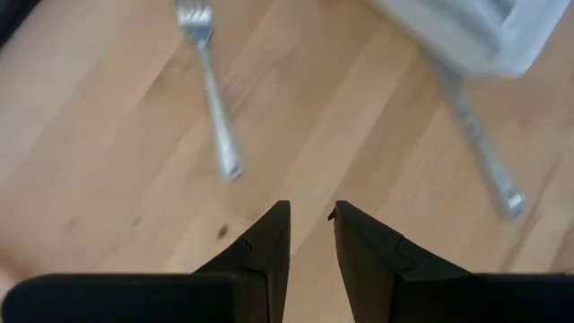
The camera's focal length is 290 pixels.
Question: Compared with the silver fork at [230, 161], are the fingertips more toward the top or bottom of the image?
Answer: bottom

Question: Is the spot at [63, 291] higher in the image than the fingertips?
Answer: no

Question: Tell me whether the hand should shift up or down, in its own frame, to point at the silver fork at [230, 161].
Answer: down

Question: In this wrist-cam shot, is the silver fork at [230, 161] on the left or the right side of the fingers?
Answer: left

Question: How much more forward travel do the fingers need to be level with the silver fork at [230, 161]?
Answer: 0.145m

